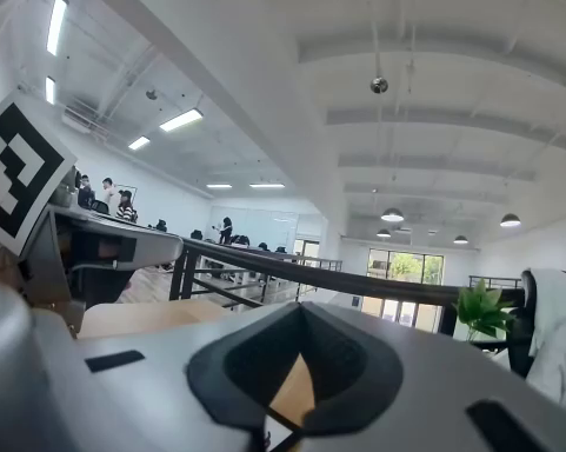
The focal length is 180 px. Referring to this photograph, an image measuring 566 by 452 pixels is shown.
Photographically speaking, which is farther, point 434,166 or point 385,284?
point 434,166

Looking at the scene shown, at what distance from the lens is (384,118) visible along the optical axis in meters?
2.566

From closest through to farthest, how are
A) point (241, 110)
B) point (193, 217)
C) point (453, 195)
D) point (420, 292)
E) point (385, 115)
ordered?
1. point (420, 292)
2. point (241, 110)
3. point (385, 115)
4. point (453, 195)
5. point (193, 217)

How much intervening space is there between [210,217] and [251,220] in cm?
155.8

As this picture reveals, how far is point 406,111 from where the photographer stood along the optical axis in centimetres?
227.7

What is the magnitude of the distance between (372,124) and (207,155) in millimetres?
4595

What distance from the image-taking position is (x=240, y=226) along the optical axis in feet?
19.271

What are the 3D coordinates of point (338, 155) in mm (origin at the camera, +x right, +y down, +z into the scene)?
(1384, -1772, 4145)

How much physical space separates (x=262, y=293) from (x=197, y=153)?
475.2 cm

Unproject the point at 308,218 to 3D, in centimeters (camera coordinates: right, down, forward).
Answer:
(79.4, -23.3, 539.5)

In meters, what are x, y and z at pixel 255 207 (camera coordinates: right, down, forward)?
(-0.912, -0.607, 5.915)

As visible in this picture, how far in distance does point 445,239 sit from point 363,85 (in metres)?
5.586

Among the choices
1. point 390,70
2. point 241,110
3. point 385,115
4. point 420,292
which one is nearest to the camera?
point 420,292

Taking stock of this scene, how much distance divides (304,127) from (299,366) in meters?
2.809

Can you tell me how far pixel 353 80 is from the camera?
2.093 m

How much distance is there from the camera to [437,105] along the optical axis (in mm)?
1954

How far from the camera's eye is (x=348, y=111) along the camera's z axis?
2.791 m

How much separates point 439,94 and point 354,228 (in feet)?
14.770

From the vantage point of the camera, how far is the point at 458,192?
3698 millimetres

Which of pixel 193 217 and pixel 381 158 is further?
pixel 193 217

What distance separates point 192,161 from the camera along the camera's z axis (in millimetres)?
5560

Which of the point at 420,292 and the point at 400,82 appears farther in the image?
the point at 400,82

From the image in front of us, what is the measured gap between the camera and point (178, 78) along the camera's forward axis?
2368mm
